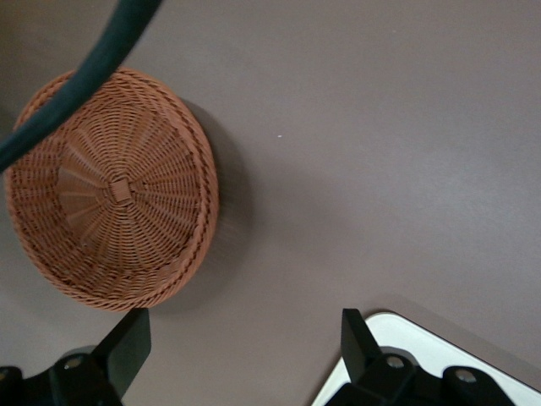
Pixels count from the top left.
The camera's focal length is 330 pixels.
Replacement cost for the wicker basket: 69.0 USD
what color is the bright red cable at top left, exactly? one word Teal
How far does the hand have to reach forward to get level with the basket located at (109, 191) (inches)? Ignoring sideways offset, the basket located at (109, 191) is ahead of the fingertips along the gripper's axis by 10.8 inches.
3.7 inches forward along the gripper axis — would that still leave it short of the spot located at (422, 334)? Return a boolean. true
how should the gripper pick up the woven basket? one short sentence Pinch it gently by the rim so the weave doesn't get crushed.
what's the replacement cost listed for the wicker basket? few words 69.0 USD
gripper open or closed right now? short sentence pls The gripper is open, with its two jaws well apart.
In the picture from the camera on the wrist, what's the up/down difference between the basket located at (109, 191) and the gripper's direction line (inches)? Relative to where the jaws point in the wrist view, the basket located at (109, 191) is 1.1 inches up.
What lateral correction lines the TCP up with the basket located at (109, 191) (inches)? Laterally, the basket located at (109, 191) lies away from the gripper tips by 7.9 inches left.
